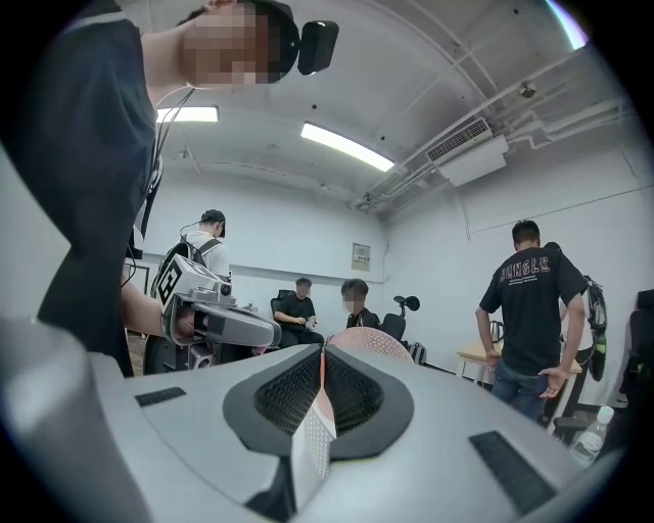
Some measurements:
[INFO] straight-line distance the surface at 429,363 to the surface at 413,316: 2.9 feet
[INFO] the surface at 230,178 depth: 7.8 feet
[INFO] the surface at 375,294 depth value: 11.1 feet
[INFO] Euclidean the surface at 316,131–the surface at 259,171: 4.9 feet
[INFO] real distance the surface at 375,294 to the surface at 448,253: 5.7 feet
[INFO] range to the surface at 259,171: 7.8 feet
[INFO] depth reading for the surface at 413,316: 8.6 feet
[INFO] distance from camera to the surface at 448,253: 7.0 feet
